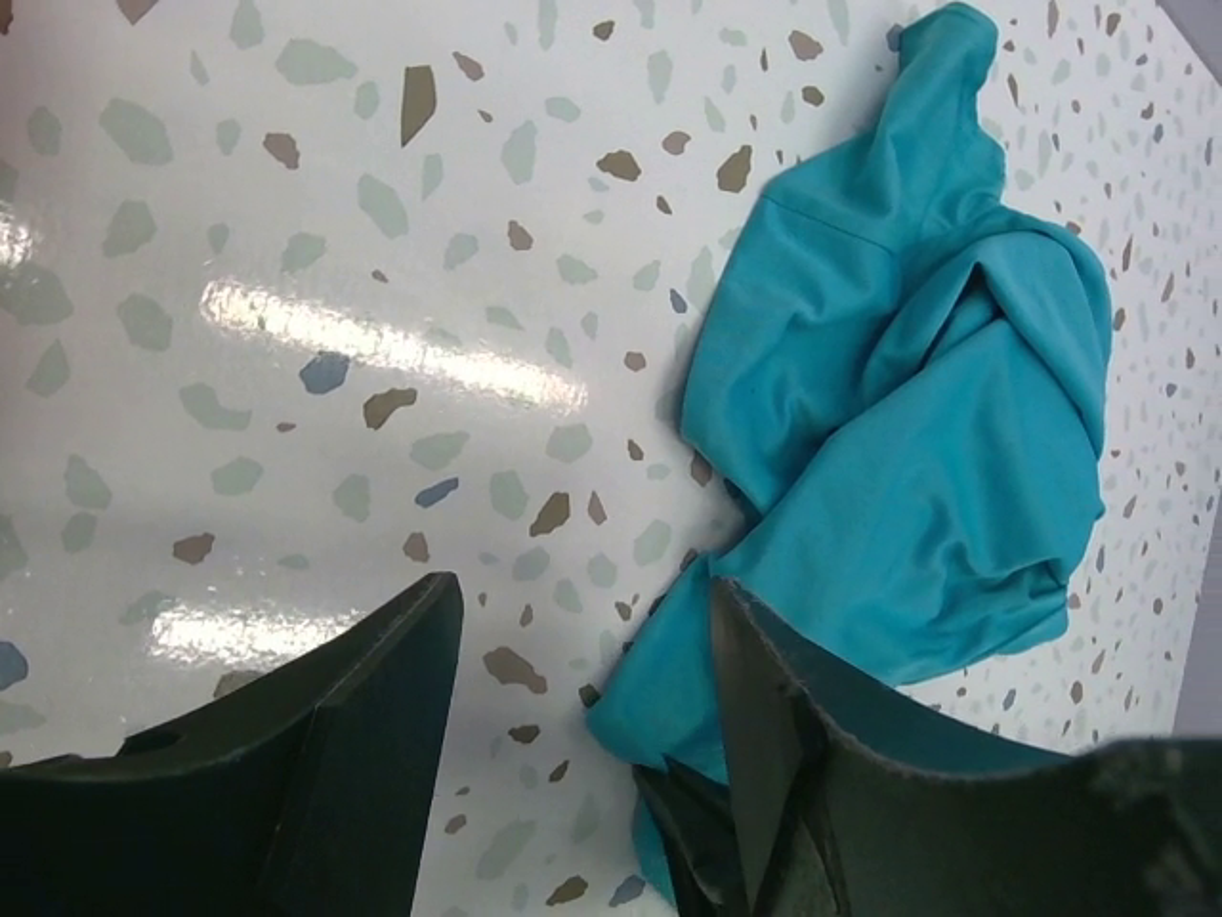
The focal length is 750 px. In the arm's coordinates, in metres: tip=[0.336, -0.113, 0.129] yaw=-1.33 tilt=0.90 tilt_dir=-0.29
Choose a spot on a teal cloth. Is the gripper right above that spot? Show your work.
Teal cloth: at (898, 377)
Spot straight below the gripper: (399, 507)
Offset right in the picture ≈ 0.224 m
Offset up in the picture ≈ 0.047 m
Picture right, in the arm's axes = (cos(yaw), sin(yaw)) = (cos(-1.33), sin(-1.33)) = (0.238, -0.971)
Picture up, in the arm's axes = (-sin(yaw), cos(yaw)) = (0.971, 0.238)
Move = offset right × picture right + offset up × picture up = 0.224 × (0.238, -0.971) + 0.047 × (0.971, 0.238) = (0.099, -0.206) m
Target = tip + move = (0.336, -0.113) + (0.099, -0.206) = (0.435, -0.319) m
Length of the move = √(0.099² + (-0.206)²) = 0.229 m
Lined up (within 0.02 m)? 0.229 ≥ 0.02, so no
